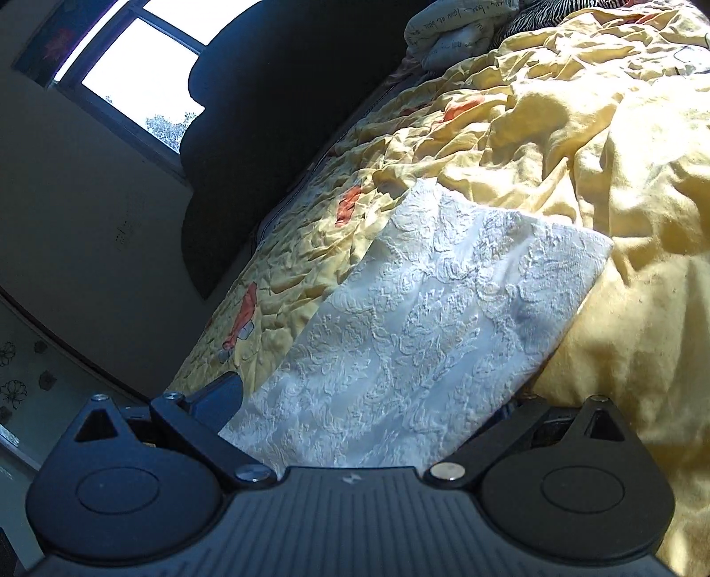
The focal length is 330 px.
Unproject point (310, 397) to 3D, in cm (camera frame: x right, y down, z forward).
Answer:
(-3.0, 7.0, 22.5)

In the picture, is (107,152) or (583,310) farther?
(107,152)

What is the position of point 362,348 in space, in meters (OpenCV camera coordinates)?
(0.006, 0.033, 0.215)

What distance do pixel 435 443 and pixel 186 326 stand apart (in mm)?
1675

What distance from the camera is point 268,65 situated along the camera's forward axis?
1.230m

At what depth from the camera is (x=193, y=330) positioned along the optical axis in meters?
1.561

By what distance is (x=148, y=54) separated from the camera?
111.2 centimetres

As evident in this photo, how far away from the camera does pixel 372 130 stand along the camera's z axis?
1.816ft

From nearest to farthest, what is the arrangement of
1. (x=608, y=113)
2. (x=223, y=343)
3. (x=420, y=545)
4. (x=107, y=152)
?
(x=420, y=545), (x=608, y=113), (x=223, y=343), (x=107, y=152)

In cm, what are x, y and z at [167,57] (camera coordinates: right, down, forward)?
(-94.2, -121.5, 115.3)

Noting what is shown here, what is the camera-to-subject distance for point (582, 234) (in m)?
0.111

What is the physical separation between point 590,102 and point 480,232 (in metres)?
0.119

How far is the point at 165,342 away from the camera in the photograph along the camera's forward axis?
153.4cm

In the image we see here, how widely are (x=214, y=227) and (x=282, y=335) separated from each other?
125.7cm

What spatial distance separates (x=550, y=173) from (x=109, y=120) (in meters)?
1.808

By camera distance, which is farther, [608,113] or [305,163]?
[305,163]

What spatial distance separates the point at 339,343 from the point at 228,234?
1367 millimetres

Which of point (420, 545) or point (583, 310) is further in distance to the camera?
point (583, 310)

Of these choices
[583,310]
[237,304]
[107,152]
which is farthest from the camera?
[107,152]

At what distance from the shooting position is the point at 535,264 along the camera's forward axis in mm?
127

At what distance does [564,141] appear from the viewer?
0.490 ft

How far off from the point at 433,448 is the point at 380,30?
72.85 inches

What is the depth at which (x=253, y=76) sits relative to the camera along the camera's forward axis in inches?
48.39
